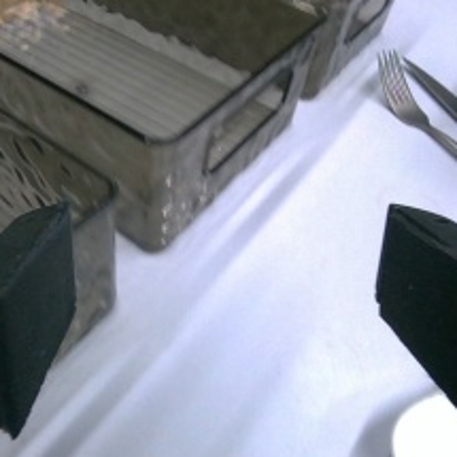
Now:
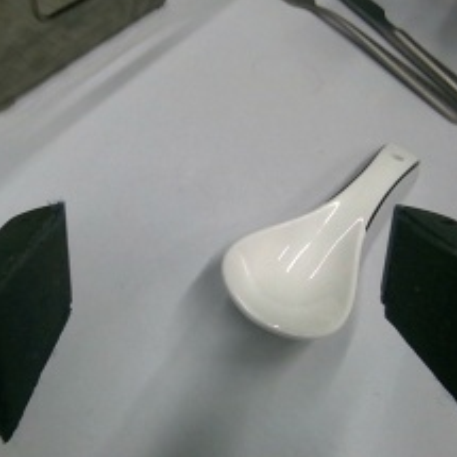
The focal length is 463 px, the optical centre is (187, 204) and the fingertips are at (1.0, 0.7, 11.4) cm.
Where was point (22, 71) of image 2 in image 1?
[181, 214]
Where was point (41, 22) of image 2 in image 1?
[205, 177]
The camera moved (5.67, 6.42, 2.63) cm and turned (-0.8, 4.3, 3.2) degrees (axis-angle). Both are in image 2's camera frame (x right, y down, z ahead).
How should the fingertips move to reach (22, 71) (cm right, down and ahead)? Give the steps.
Match in image 1: (181, 214)
Lens distortion: small
Corrected for the turn = (181, 214) rotated by (0.8, -4.3, -3.2) degrees = (147, 209)
Shift in y = 209 - 71 = 138 px
Pixels from centre = 209 - 204 = 5 px
Depth = (focal length * move down - pixels from centre * move ahead) / shift = (463 * 6.42 - 5 * 2.63) / 138 = (2972.46 - 13.15) / 138 = 2959.31 / 138 = 21.4 cm
Right of the camera = (x - centre x) * depth / focal length = (22 - 187) * 21.4 / 463 = -7.6 cm
Down from the camera = (y - centre y) * depth / focal length = (71 - 204) * 21.4 / 463 = -6.1 cm
From the fingertips = (right, down, depth) - fingertips = (-7.6, -6.1, 21.4) - (1.0, 0.7, 11.4) = (-8.6, -6.8, 10.0) cm
Would closing now pinch that exact spot? no
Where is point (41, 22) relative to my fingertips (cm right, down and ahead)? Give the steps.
Match in image 1: (205, 177)
Lens distortion: small
Corrected for the turn = (205, 177) rotated by (0.8, -4.3, -3.2) degrees = (169, 171)
Shift in y = 171 - 22 = 149 px
Pixels from centre = 171 - 204 = -33 px
Depth = (focal length * move down - pixels from centre * move ahead) / shift = (463 * 6.42 - (-33) * 2.63) / 149 = (2972.46 - (-86.79)) / 149 = 3059.25 / 149 = 20.5 cm
Right of the camera = (x - centre x) * depth / focal length = (41 - 187) * 20.5 / 463 = -6.5 cm
Down from the camera = (y - centre y) * depth / focal length = (22 - 204) * 20.5 / 463 = -8.1 cm
From the fingertips = (right, down, depth) - fingertips = (-6.5, -8.1, 20.5) - (1.0, 0.7, 11.4) = (-7.5, -8.8, 9.1) cm
Would closing now pinch that exact spot? no
